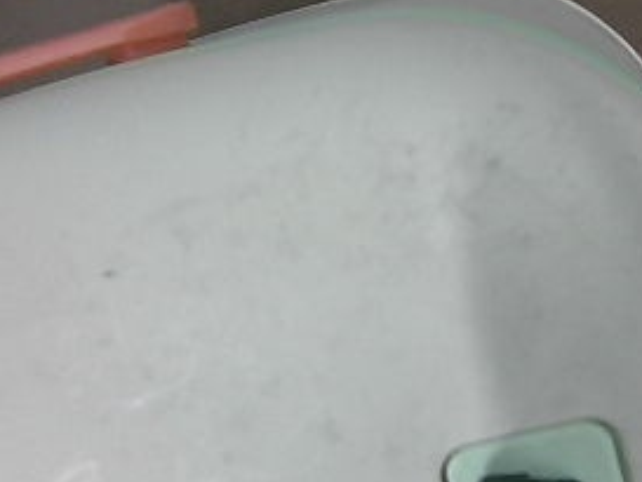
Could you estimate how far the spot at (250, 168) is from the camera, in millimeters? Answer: 152 millimeters
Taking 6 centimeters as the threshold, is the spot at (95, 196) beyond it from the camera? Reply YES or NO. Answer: YES
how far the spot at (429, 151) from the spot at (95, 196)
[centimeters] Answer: 4.8 centimeters
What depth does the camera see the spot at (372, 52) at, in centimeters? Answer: 15.3 centimeters
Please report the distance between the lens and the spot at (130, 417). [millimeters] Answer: 163 millimeters
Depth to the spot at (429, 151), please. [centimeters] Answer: 14.6 centimeters
